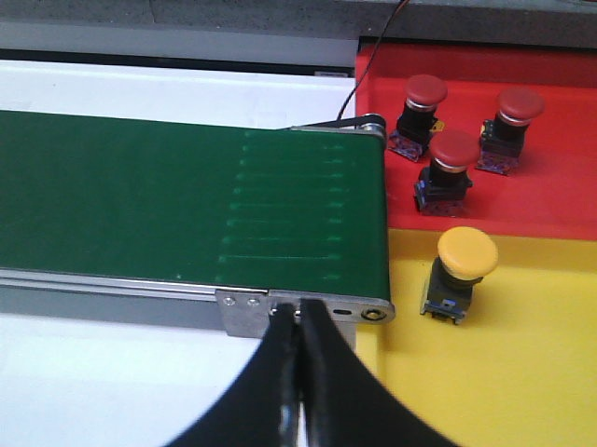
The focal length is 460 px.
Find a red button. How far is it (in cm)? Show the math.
Location: (425, 88)
Opposite edges: (405, 90), (447, 90)
Size in the image = 447 - 405 = 42 px
Physical size ≈ 3.6 cm
Depth = focal length * physical size / size in the image = 460 * 3.6 / 42 = 39.4 cm
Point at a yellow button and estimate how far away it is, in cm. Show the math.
Location: (467, 251)
Opposite edges: (455, 227), (480, 275)
Size in the image = sqrt((480 - 455)^2 + (275 - 227)^2) = 54 px
Physical size ≈ 3.6 cm
Depth = focal length * physical size / size in the image = 460 * 3.6 / 54 = 30.7 cm
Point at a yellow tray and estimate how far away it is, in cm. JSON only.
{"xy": [506, 377], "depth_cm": 32.5}
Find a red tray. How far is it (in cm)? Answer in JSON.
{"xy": [546, 200], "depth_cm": 42.4}
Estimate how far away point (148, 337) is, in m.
0.346
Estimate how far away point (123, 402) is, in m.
0.317
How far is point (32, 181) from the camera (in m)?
0.345
